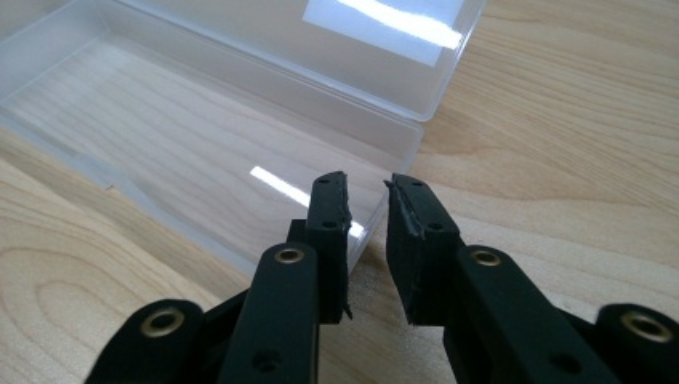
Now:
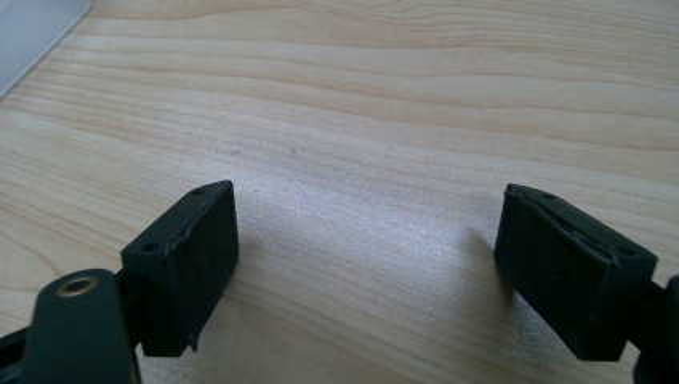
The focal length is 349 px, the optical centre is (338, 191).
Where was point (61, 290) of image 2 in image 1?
on the gripper
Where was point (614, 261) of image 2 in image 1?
on the gripper
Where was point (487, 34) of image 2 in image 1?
out of view
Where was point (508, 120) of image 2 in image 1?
out of view
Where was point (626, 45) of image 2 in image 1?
out of view
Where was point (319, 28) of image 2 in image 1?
out of view
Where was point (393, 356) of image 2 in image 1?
out of view
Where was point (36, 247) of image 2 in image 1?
out of view
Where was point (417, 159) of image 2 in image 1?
out of view
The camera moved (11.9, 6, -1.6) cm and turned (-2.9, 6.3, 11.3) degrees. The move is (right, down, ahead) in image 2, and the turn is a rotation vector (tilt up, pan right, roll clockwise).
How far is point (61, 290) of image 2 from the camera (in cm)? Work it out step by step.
In image 1: it moves with the camera, so can't triangulate
Estimated depth: about 5.7 cm
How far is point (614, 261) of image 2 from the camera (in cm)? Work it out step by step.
In image 1: it moves with the camera, so can't triangulate
Estimated depth: about 5.8 cm
